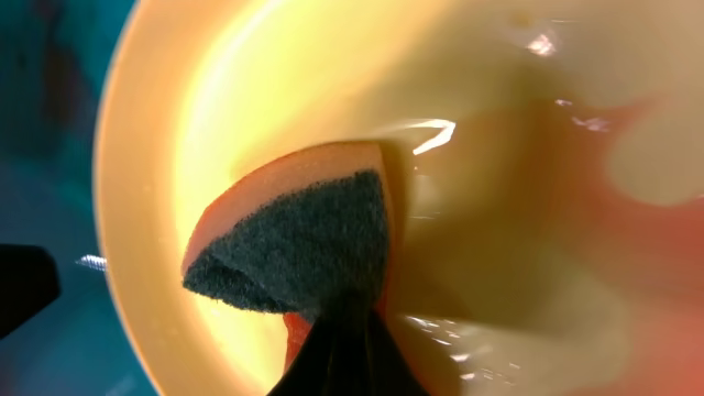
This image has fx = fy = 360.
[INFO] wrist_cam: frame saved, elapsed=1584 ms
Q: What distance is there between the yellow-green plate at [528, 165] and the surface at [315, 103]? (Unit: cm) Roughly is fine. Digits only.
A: 6
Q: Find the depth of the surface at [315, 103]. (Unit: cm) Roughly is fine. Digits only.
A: 9
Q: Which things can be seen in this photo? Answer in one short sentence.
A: There is a pale yellow plate with reddish areas, a folded dark grey and orange soft piece, black gripper parts and a dark blue-teal background.
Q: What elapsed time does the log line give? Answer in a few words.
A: 1584 ms
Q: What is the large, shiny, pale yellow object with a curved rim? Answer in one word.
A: Plate
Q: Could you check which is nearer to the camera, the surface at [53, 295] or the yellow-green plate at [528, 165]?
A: yellow-green plate at [528, 165]
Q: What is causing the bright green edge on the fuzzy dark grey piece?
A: The edge of the fuzzy dark grey piece is orange, not green.
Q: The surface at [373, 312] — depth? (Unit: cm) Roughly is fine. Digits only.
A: 9
